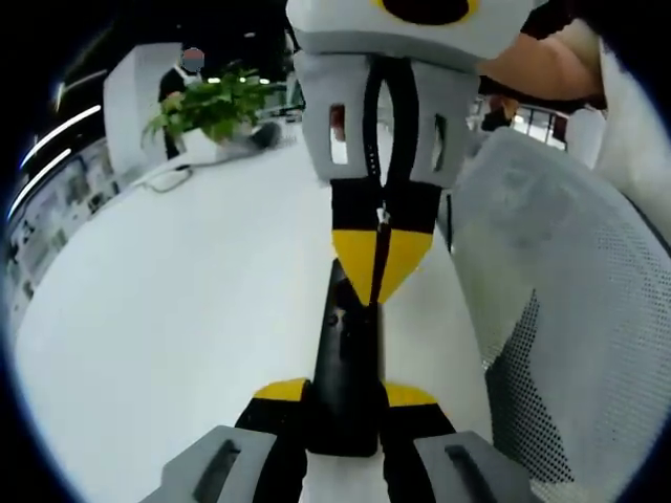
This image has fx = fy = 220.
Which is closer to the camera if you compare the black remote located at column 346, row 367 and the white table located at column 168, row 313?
black remote
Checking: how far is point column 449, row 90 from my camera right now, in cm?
6.7
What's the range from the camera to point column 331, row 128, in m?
0.080
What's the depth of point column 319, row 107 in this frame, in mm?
73
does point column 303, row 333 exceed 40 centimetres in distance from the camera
No
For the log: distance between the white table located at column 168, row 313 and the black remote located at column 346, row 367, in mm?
189
